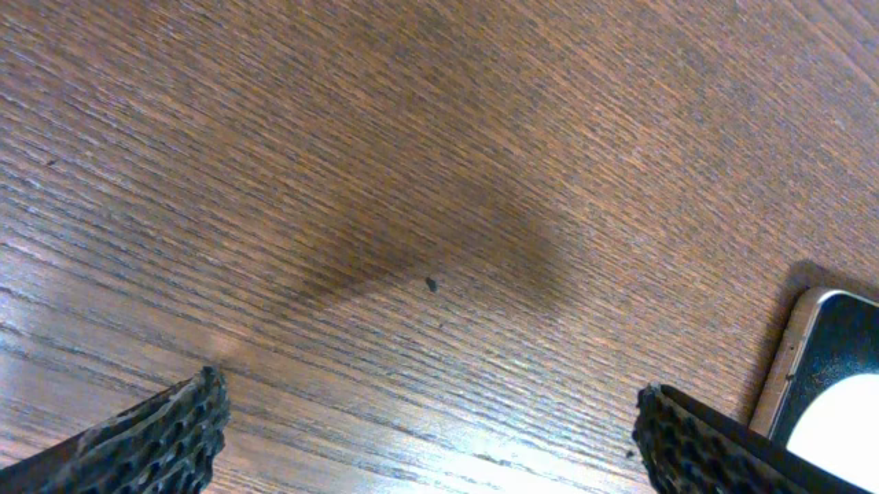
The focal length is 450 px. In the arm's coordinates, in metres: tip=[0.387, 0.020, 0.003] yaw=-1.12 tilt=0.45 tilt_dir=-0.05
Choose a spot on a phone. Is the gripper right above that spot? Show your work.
Phone: at (816, 413)
Where the gripper would land: (422, 380)
Offset right in the picture: about 0.121 m
Offset up in the picture: about -0.017 m
Picture right, in the arm's axes = (cos(yaw), sin(yaw)) = (cos(-1.12), sin(-1.12)) = (0.436, -0.900)
Picture up, in the arm's axes = (-sin(yaw), cos(yaw)) = (0.900, 0.436)
Move = offset right * picture right + offset up * picture up = 0.121 * (0.436, -0.900) + (-0.017) * (0.900, 0.436) = (0.037, -0.116) m
Target = tip + move = (0.387, 0.020) + (0.037, -0.116) = (0.424, -0.096) m
Distance to move = sqrt(0.037^2 + (-0.116)^2) = 0.122 m
Lined up (within 0.02 m)? 0.122 >= 0.02, so no
